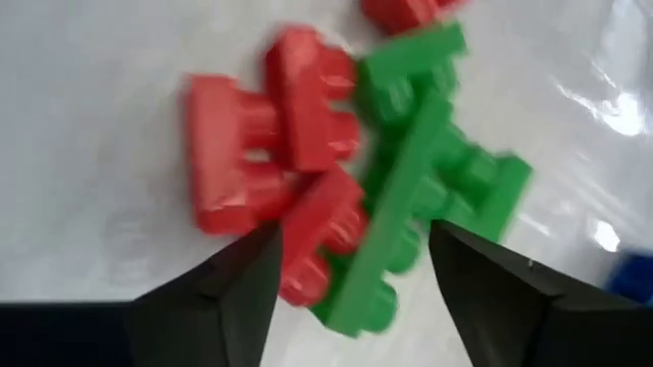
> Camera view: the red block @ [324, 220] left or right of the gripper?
left
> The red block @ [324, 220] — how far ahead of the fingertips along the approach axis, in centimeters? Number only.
3.4
